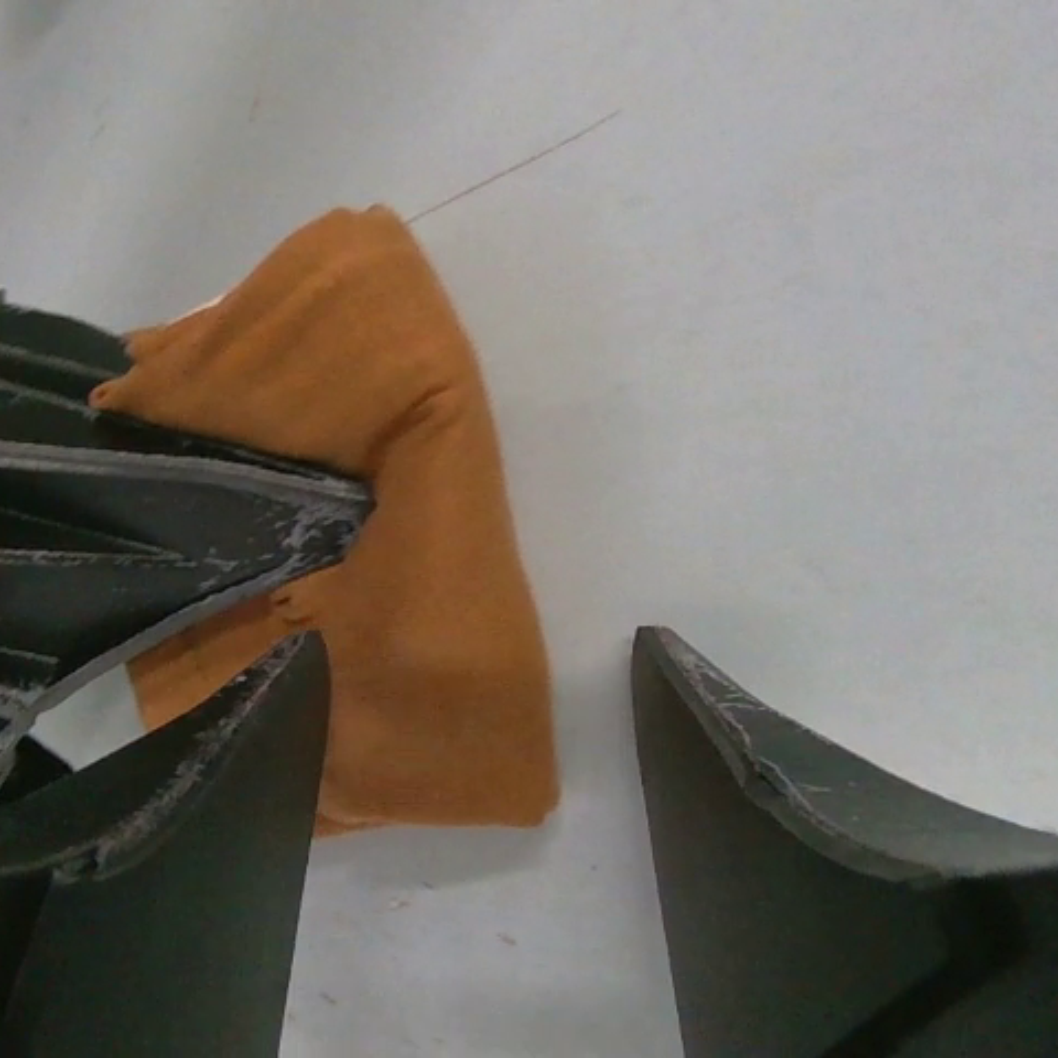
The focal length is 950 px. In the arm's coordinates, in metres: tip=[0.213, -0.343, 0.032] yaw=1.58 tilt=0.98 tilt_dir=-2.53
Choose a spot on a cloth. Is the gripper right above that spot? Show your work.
Cloth: pixel (316, 369)
Spot straight below the gripper: (521, 639)
Offset right in the picture ~ -0.023 m
Offset up in the picture ~ 0.044 m
Picture right, in the arm's axes = (cos(yaw), sin(yaw)) = (cos(1.58), sin(1.58)) = (-0.009, 1.000)
Picture up, in the arm's axes = (-sin(yaw), cos(yaw)) = (-1.000, -0.009)
Move = offset right * picture right + offset up * picture up = -0.023 * (-0.009, 1.000) + 0.044 * (-1.000, -0.009) = (-0.044, -0.023) m
Target = tip + move = (0.213, -0.343) + (-0.044, -0.023) = (0.169, -0.366) m
Length of the move = sqrt((-0.044)**2 + (-0.023)**2) = 0.050 m
Lined up (within 0.02 m)? 0.050 >= 0.02, so no
